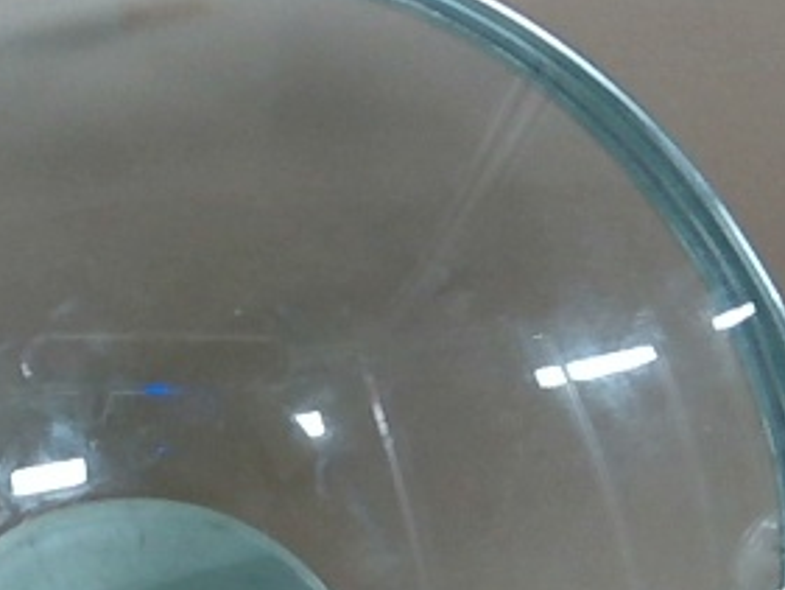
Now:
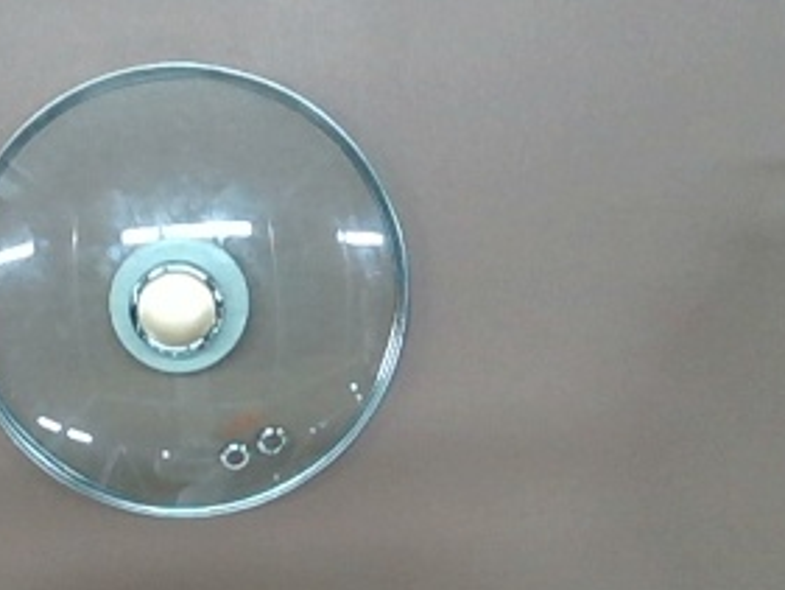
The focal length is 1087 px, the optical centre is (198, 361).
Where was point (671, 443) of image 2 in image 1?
out of view
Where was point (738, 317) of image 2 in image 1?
out of view
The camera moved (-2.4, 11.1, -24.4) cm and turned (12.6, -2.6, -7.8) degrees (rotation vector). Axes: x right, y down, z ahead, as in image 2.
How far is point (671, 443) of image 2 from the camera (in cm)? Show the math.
In image 1: out of view, so can't triangulate
Depth ~ 57.7 cm
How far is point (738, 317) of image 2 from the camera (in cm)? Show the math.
In image 1: out of view, so can't triangulate
Depth ~ 56.7 cm
